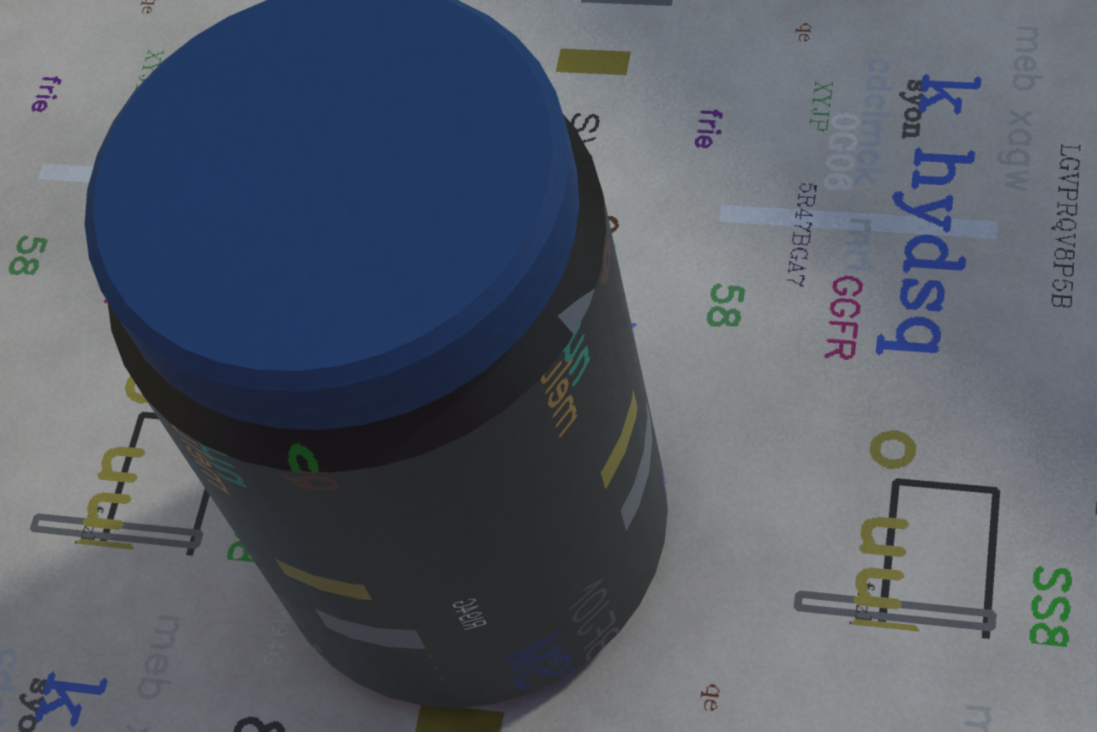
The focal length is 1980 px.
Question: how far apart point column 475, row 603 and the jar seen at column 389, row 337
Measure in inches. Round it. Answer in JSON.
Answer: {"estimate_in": 3}

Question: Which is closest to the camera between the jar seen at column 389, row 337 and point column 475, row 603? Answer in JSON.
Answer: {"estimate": "jar seen at column 389, row 337"}

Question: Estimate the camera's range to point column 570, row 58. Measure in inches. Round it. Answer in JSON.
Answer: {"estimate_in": 17}

